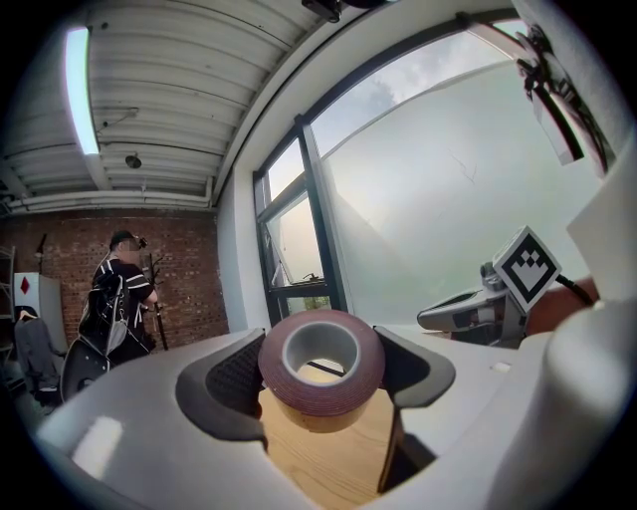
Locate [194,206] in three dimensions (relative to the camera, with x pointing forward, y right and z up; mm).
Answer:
(1925, -1930, 753)

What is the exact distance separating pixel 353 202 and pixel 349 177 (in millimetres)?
173

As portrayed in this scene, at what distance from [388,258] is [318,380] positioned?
25.95 inches

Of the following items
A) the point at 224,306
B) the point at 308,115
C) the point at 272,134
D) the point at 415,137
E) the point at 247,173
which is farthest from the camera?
the point at 224,306

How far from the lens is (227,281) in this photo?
1766mm

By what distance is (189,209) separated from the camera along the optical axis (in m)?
1.928

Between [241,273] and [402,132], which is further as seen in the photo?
[241,273]

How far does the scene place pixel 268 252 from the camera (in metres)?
1.584

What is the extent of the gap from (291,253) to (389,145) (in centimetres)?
117.7

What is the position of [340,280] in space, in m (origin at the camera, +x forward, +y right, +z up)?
(0.889, 0.142, -0.156)

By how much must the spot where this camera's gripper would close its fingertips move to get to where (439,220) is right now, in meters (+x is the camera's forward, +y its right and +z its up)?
(0.460, 0.552, 0.209)

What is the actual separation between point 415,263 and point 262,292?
1.385 metres

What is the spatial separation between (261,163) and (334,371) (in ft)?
7.362

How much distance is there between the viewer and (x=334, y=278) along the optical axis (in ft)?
2.834

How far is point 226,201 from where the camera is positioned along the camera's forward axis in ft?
5.716

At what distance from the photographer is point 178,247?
1.757 meters

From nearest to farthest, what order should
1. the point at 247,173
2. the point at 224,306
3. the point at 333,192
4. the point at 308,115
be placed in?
1. the point at 333,192
2. the point at 308,115
3. the point at 247,173
4. the point at 224,306

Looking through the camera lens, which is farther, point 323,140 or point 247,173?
point 247,173

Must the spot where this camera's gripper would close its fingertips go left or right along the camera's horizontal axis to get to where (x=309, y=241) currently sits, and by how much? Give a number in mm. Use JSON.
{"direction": "left", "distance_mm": 76}

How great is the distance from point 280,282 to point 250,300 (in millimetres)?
368

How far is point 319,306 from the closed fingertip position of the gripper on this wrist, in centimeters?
123.2

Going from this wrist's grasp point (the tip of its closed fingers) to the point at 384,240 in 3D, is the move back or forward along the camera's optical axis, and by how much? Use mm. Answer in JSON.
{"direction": "forward", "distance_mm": 655}

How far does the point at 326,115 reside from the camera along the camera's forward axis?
1.008 meters

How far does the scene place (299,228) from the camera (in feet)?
4.336

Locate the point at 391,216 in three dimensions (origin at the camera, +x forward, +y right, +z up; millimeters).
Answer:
(731, 391, 199)

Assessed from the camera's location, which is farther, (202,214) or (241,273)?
(202,214)

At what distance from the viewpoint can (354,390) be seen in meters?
0.075
